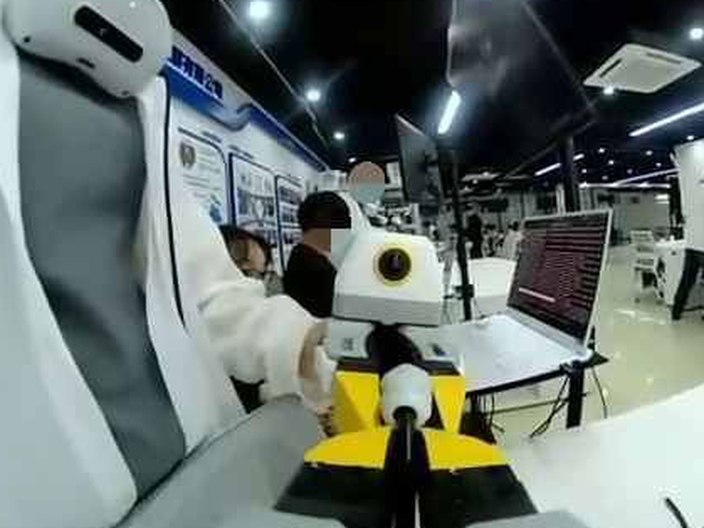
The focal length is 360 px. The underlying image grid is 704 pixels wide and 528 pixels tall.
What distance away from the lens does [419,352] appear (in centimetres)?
20.5

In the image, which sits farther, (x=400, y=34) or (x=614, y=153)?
(x=614, y=153)

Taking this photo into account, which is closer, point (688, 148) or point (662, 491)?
point (662, 491)

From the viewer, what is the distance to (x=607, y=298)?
3.79 meters

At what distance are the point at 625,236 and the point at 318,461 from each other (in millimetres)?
6017

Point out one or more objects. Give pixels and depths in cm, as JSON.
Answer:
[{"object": "gland", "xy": [407, 394], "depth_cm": 13.1}]

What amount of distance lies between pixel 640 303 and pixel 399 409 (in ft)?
15.74

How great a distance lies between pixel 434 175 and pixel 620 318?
307.3 cm

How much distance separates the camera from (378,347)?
9.25 inches

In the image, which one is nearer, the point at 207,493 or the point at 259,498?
the point at 207,493

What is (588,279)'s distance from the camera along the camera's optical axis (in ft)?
1.60

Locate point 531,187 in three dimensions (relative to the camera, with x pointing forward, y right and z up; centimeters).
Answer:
(428.6, 240.8, 106.9)

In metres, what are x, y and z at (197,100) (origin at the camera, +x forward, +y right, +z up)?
(2.303, -1.215, 1.222)

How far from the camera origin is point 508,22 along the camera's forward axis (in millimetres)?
412

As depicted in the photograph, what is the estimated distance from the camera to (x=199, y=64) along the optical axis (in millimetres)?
2397

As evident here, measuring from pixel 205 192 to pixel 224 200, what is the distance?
22.3 cm

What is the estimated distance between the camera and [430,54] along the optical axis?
2.92 m

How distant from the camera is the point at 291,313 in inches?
14.03
